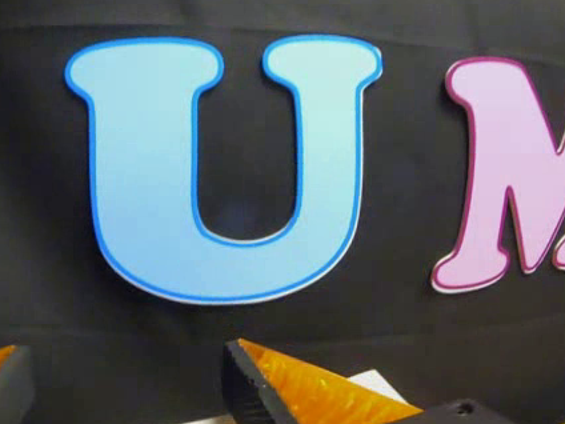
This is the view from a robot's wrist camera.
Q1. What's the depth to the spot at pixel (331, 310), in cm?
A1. 46.7

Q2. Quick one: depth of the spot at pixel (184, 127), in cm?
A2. 40.3

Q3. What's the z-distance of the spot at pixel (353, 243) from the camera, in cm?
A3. 45.8

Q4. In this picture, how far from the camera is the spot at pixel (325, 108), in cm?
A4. 42.7

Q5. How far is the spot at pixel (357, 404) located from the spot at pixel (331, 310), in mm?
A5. 361

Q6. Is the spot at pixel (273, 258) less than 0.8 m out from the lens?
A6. Yes.

